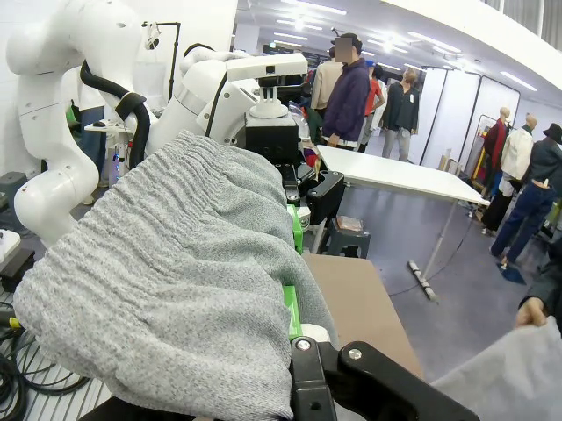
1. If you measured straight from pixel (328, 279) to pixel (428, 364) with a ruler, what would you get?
About 133.8 centimetres.
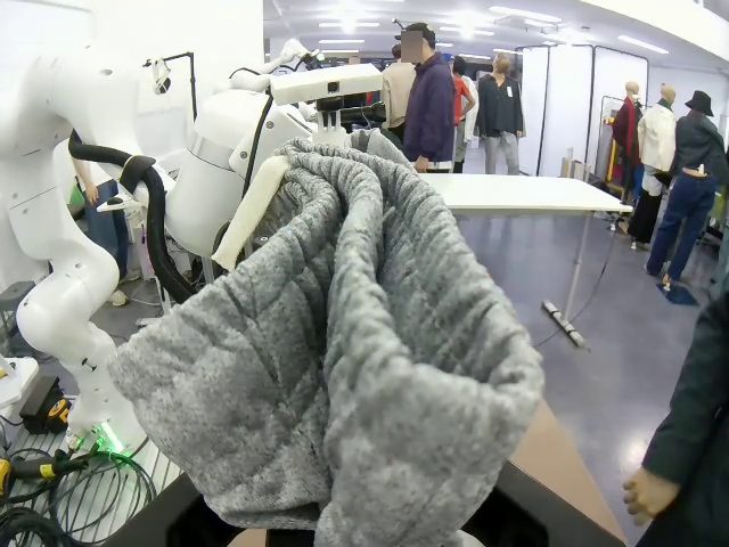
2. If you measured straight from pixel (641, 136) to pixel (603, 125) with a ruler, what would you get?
About 108.3 centimetres.
